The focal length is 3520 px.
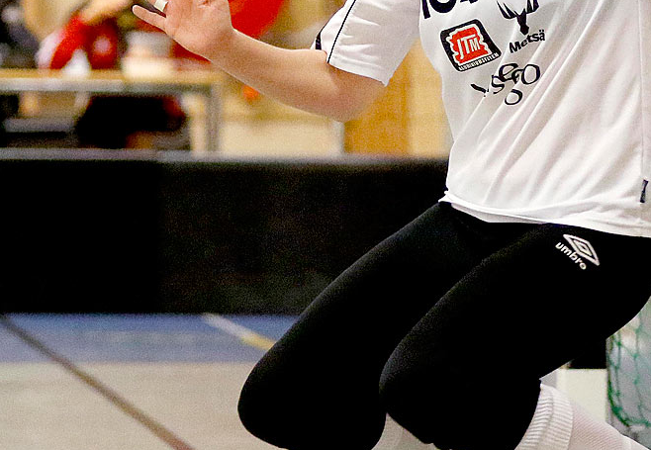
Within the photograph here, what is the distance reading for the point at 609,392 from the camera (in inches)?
320

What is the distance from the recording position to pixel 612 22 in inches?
224

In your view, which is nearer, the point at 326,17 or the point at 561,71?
the point at 561,71

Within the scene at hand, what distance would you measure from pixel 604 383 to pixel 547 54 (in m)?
1.98

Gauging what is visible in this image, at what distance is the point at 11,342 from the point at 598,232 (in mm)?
7454

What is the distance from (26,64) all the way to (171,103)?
3.25ft

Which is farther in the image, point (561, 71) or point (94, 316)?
point (94, 316)

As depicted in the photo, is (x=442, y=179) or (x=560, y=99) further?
(x=442, y=179)

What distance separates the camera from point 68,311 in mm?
15056

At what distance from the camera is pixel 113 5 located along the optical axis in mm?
16651

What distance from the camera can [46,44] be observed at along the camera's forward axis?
16994 millimetres

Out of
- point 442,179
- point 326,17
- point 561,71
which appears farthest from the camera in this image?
point 326,17

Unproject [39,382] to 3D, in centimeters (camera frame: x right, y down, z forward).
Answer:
(-88, 48, 1079)

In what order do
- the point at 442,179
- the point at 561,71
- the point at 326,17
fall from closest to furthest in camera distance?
the point at 561,71
the point at 442,179
the point at 326,17

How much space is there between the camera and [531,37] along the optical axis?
224 inches

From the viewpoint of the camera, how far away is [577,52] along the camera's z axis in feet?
18.7

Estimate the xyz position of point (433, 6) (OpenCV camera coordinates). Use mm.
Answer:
(180, -363, 5835)

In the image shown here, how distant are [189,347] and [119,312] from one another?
2.32m

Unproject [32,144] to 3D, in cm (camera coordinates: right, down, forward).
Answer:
(-150, -41, 1791)

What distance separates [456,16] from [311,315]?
1.96ft

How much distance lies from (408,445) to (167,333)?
7680 mm

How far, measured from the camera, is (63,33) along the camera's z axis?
1648cm

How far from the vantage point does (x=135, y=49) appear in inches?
631
